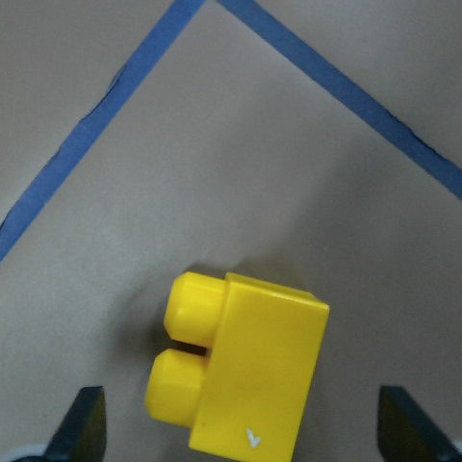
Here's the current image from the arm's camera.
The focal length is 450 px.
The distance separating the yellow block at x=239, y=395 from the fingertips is 2mm.
